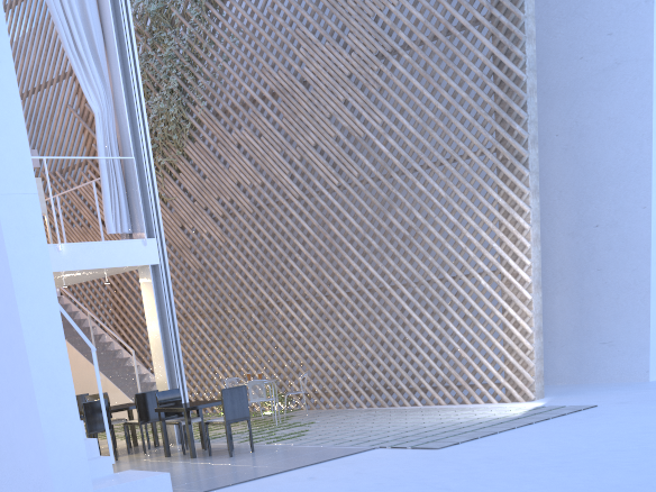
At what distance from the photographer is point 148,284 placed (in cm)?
679

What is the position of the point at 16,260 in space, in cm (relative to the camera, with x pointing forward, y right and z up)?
(410, -129, -4)

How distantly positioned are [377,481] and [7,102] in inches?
86.7

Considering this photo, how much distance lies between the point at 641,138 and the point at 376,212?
1.90 metres

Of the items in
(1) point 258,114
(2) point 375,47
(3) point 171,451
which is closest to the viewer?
(3) point 171,451

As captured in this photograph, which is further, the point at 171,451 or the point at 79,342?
the point at 79,342

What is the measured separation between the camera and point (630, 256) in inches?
295

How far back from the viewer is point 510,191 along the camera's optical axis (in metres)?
7.04

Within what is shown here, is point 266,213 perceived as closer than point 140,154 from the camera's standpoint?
No

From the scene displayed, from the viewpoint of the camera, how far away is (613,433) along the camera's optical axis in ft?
16.4

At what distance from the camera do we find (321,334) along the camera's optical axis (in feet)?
26.7

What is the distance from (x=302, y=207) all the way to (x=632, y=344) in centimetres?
282

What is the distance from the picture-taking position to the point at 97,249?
6.51 m

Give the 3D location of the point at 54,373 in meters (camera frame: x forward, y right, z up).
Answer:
(4.12, -1.19, -0.50)

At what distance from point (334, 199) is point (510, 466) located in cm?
400

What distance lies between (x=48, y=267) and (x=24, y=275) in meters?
0.12

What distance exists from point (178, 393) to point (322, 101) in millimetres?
2745

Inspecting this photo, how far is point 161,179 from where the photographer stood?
30.7 ft

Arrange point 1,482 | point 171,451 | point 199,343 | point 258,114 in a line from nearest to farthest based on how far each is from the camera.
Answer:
point 1,482
point 171,451
point 258,114
point 199,343

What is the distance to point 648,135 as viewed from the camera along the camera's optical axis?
24.5 feet

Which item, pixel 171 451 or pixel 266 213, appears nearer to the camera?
pixel 171 451

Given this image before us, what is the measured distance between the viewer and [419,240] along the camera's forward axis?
29.5 ft

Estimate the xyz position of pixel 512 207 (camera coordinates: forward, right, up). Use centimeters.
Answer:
(713, 127, 22)
